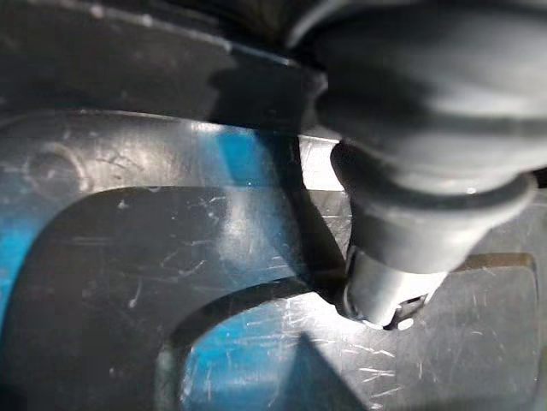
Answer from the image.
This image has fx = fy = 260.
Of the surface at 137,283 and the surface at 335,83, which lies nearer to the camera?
The surface at 335,83.
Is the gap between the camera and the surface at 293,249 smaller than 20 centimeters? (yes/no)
Yes.
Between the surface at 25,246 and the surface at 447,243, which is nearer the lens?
The surface at 447,243.
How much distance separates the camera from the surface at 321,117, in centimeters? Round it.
About 8 centimeters.
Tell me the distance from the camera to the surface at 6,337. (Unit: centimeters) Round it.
About 10 centimeters.
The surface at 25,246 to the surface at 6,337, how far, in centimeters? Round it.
About 4 centimeters.
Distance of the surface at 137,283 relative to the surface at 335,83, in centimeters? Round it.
About 10 centimeters.
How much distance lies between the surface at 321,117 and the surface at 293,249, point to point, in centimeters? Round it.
About 5 centimeters.
